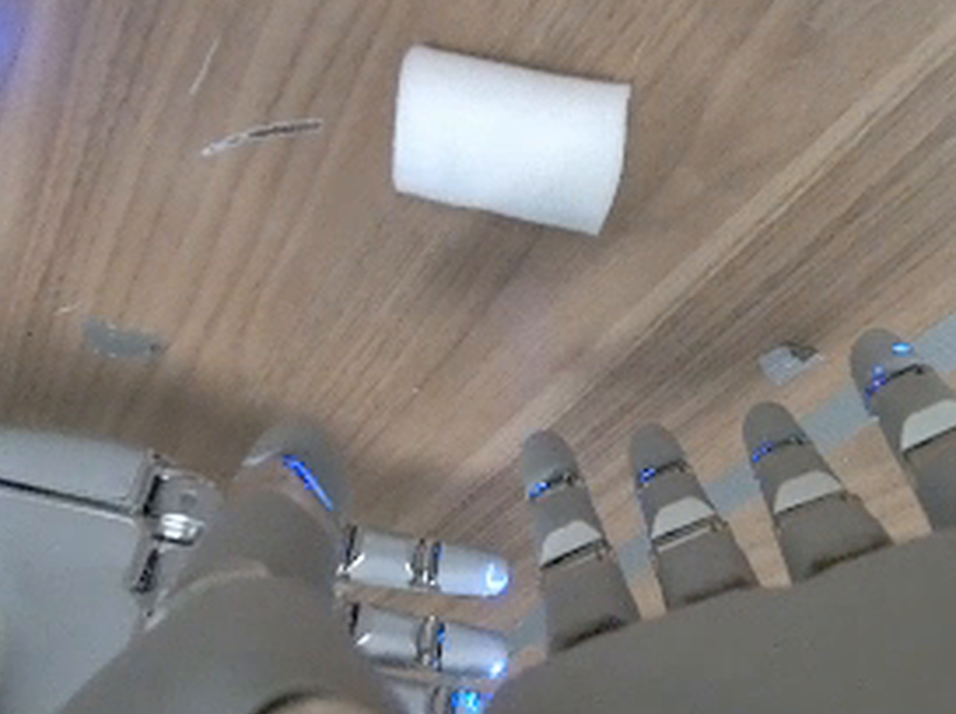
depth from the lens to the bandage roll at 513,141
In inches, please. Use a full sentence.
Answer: The estimated depth of the bandage roll at 513,141 from the camera is 7.1 inches.
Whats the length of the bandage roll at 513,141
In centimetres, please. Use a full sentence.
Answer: Along its longest axis, the bandage roll at 513,141 measures 5.4 centimetres.
